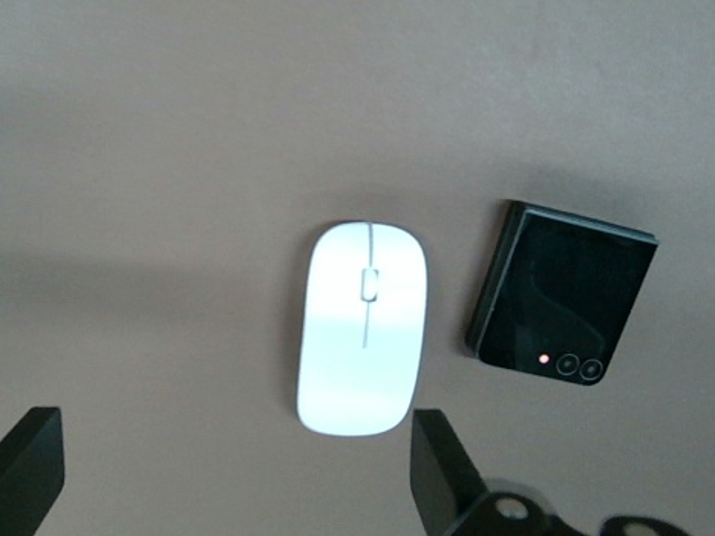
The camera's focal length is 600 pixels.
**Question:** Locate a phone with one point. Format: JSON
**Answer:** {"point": [561, 297]}

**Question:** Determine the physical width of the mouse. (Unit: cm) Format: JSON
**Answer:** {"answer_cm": 5.9}

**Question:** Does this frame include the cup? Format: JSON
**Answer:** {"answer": false}

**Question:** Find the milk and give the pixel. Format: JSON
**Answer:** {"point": null}

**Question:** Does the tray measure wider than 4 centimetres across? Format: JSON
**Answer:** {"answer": null}

